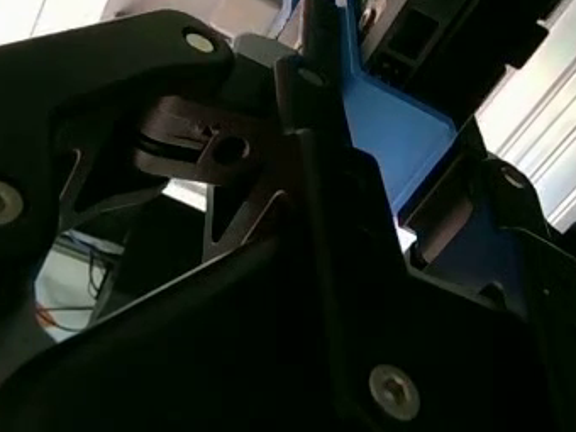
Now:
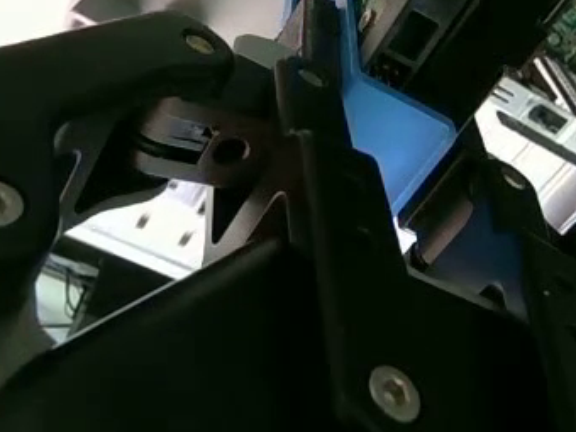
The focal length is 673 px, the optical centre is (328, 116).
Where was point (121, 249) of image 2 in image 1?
[184, 195]
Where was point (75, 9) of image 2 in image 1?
out of view
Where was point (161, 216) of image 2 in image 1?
hidden
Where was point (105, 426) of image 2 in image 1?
on the gripper
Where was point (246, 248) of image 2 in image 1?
on the gripper
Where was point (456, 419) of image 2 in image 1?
on the gripper
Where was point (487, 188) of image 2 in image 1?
on the gripper
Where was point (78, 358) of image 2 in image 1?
on the gripper
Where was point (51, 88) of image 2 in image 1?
on the gripper
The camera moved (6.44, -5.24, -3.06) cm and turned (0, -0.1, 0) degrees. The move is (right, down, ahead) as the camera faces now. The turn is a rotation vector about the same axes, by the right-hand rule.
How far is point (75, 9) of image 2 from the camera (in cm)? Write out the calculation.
Match in image 1: out of view, so can't triangulate
Depth ≈ 43.5 cm
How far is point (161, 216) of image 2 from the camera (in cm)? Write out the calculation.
Match in image 1: hidden, so can't triangulate
Depth ≈ 57.4 cm
